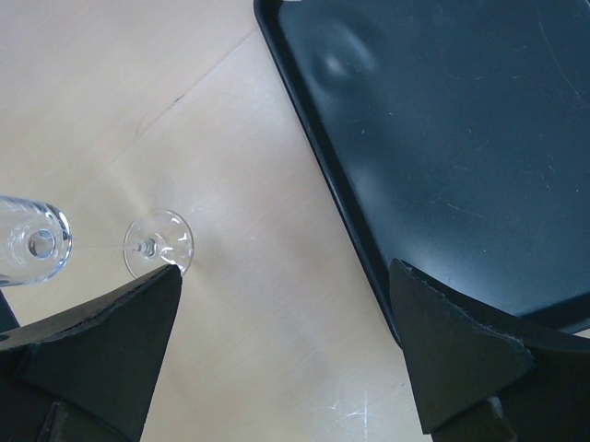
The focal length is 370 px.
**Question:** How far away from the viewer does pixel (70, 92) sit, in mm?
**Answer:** 361mm or so.

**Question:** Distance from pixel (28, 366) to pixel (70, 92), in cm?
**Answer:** Looks like 37.9cm.

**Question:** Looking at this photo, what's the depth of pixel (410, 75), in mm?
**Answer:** I'd say 287mm.

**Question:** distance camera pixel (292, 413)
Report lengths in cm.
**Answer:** 28.3cm or so.

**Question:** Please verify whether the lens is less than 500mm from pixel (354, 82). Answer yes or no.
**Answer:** yes

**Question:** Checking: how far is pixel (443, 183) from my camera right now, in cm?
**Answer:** Roughly 27.3cm.

